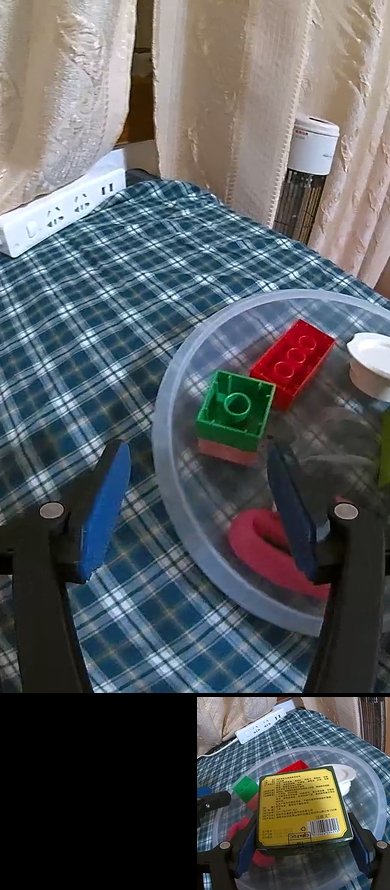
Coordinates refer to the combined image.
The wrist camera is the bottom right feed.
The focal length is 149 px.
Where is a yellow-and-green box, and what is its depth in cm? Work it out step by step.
Pixel: (301, 804)
Edges: (258, 813), (343, 802)
Size in pixels = √((343 − 258)² + (813 − 802)²) = 86 px
True size ≈ 6.2 cm
Distance = focal length × true size ÷ size in pixels = 149 × 6.2 ÷ 86 = 10.7 cm
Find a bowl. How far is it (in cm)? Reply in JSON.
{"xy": [376, 785], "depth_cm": 15.2}
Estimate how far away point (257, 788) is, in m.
0.201
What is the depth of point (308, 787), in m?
0.114
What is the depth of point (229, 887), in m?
0.044
